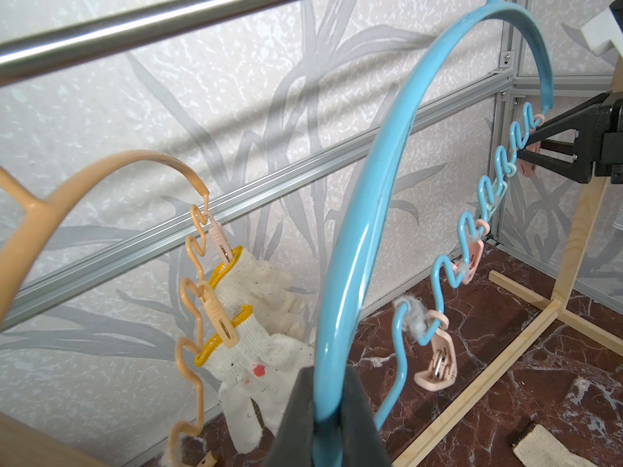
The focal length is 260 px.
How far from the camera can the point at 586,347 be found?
441 mm

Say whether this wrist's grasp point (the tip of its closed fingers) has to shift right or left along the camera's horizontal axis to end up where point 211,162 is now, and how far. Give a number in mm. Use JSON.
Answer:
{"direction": "left", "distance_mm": 155}

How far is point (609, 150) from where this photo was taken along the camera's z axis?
0.21 metres

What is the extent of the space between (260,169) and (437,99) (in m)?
0.37

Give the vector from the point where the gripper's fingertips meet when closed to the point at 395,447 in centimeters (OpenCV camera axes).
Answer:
(13.5, 28.4, 33.3)

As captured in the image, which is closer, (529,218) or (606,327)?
(606,327)

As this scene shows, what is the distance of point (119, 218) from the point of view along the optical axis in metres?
0.39

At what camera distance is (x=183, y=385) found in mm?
555

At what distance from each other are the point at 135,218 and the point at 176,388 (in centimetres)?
34.9

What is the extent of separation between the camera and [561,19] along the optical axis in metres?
0.43

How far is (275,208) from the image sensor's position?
477 mm

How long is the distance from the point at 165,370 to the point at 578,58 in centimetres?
93.0

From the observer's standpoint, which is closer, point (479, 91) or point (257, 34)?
point (257, 34)

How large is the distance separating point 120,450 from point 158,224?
18.53 inches

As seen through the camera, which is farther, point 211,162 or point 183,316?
point 183,316

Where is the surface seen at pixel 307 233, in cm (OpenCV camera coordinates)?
(-0.5, 0.0, 52.5)

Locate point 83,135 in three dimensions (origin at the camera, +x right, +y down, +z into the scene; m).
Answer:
(-0.275, -0.112, 0.339)

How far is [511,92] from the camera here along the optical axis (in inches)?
20.70

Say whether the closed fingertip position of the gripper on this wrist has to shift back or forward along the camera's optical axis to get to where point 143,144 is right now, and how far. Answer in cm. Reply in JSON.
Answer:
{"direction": "forward", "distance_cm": 27.0}

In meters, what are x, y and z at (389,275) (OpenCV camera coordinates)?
(0.205, 0.102, 0.671)

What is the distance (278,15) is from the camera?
1.181 ft

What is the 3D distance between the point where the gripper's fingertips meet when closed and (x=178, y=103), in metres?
0.39

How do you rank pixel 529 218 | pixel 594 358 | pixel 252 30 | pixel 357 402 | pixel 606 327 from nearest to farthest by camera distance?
pixel 357 402, pixel 252 30, pixel 594 358, pixel 606 327, pixel 529 218

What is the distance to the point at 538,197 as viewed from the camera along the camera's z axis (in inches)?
23.35

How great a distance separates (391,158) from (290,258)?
0.47 m

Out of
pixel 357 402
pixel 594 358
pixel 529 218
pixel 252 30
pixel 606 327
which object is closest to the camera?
pixel 357 402

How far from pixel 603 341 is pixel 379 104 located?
22.33 inches
